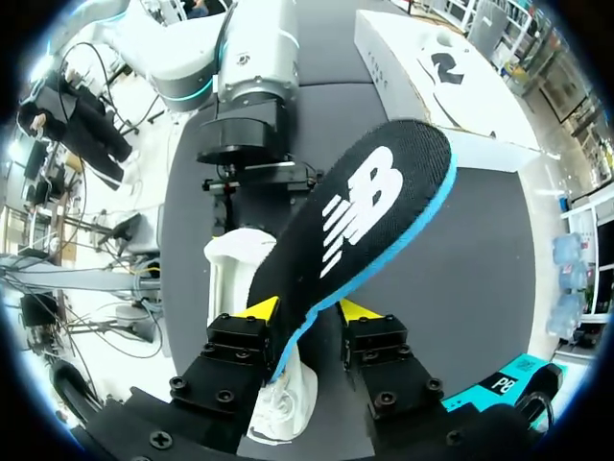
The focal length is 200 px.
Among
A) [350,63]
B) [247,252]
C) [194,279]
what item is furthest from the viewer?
[350,63]

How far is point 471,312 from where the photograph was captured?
0.694 ft

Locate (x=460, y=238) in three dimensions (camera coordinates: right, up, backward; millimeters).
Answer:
(222, -18, -236)

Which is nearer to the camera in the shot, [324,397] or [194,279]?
[324,397]

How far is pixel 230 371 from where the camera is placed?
5.9 centimetres

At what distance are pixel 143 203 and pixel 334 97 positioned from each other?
158.7 cm

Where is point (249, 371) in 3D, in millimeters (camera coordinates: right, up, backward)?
(-23, -56, -61)

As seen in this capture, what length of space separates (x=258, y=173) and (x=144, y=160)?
183.3cm

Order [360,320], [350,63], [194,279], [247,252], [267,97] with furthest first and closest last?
1. [350,63]
2. [194,279]
3. [267,97]
4. [247,252]
5. [360,320]

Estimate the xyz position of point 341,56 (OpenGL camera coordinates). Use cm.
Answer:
(7.1, 37.4, -32.6)

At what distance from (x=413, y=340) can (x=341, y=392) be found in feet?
0.41

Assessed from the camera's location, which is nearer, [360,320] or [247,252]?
[360,320]

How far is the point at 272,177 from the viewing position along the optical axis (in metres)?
0.20

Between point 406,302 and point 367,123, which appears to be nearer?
point 406,302

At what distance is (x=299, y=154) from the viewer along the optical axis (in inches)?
11.10

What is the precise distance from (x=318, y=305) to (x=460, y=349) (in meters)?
0.30

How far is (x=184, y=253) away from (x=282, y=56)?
11.73 inches

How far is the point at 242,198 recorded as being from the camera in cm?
27.6

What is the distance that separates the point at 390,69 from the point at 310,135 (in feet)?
0.56

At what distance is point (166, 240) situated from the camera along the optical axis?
0.28m

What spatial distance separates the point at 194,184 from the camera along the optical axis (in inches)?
11.45

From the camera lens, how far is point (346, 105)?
0.29m

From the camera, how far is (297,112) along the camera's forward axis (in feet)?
0.98
